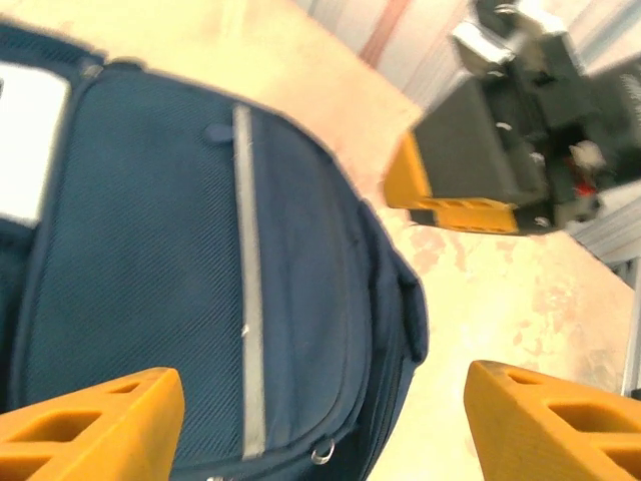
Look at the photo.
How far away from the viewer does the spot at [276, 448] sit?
approx. 7.4 in
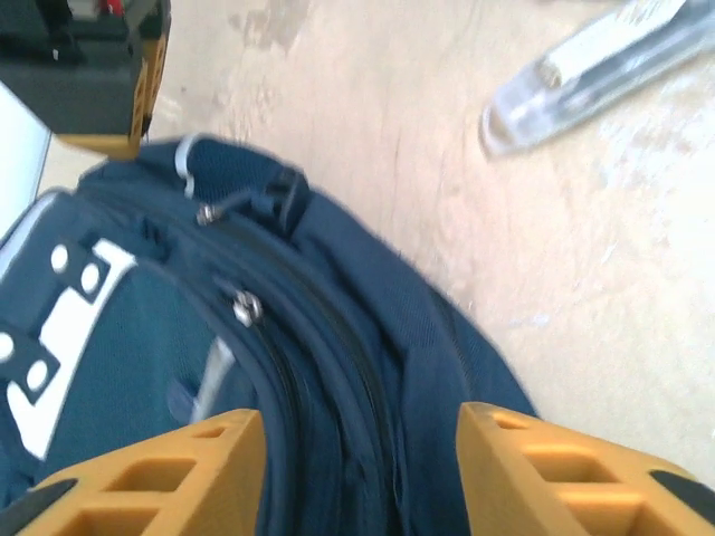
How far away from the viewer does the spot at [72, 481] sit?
approx. 2.5 in
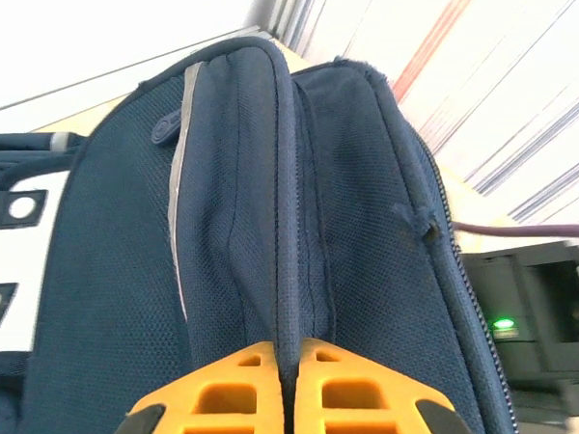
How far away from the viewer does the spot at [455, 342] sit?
approx. 3.4 in
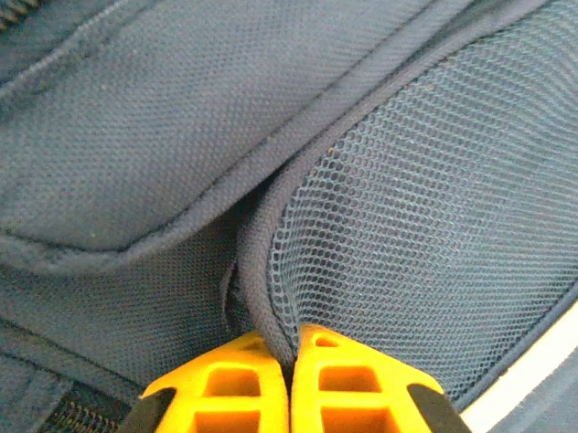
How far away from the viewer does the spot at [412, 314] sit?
approx. 4.2 in
